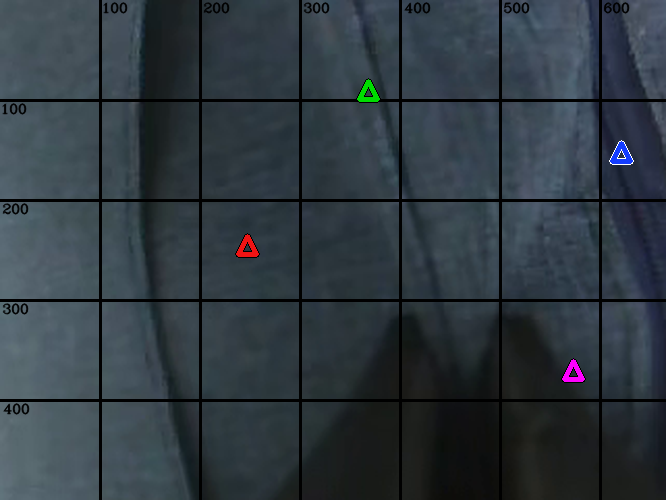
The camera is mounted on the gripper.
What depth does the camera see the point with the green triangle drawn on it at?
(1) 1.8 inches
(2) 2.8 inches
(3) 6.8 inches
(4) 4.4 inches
(4) 4.4 inches
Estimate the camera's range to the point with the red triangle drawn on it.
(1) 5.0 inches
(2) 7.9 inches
(1) 5.0 inches
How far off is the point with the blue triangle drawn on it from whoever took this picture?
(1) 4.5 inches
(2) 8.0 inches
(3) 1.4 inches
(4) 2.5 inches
(1) 4.5 inches
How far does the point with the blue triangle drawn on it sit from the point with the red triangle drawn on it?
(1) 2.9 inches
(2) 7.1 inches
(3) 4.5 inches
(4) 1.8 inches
(4) 1.8 inches
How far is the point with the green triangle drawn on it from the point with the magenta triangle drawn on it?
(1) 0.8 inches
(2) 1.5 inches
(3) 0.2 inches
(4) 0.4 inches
(2) 1.5 inches
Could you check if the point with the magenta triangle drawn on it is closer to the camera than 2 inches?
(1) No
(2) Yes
(1) No
